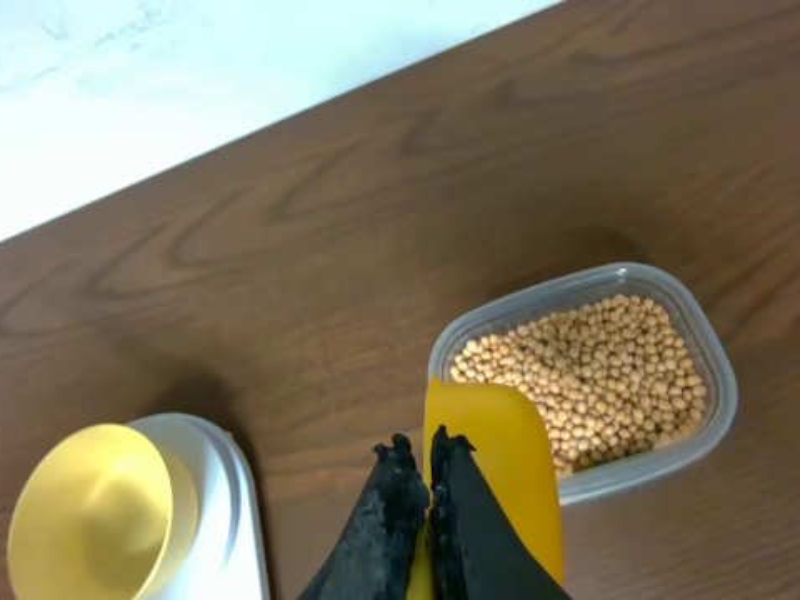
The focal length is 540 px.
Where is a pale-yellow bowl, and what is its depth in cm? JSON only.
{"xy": [102, 519], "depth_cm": 37.7}
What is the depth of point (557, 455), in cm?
30.8
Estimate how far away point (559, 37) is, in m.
0.49
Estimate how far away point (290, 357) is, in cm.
43.3
